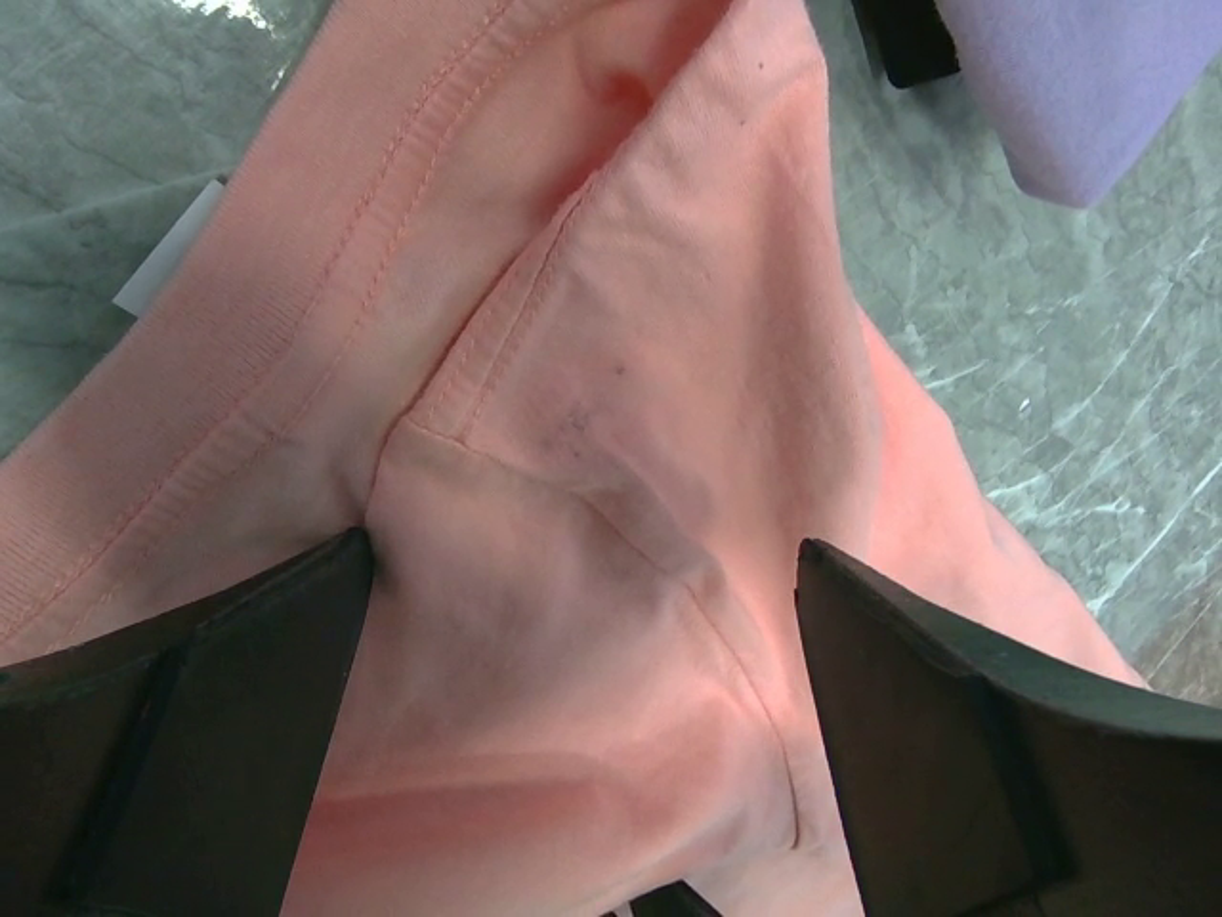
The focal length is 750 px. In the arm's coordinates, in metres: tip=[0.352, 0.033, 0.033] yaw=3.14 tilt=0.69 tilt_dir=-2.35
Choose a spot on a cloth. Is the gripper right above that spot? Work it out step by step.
Cloth: pixel (510, 310)
Going straight down, the gripper lands at: (538, 513)
Gap right in the picture ≈ -0.006 m
Gap up in the picture ≈ 0.046 m
Picture right, in the arm's axes = (cos(yaw), sin(yaw)) = (cos(3.14), sin(3.14)) = (-1.000, 0.002)
Picture up, in the arm's axes = (-sin(yaw), cos(yaw)) = (-0.002, -1.000)
Move = gap right * picture right + gap up * picture up = -0.006 * (-1.000, 0.002) + 0.046 * (-0.002, -1.000) = (0.006, -0.046) m
New position = tip + move = (0.352, 0.033) + (0.006, -0.046) = (0.358, -0.013) m
Distance to move = sqrt(0.006^2 + (-0.046)^2) = 0.046 m
Lined up (within 0.02 m)? 0.046 >= 0.02, so no
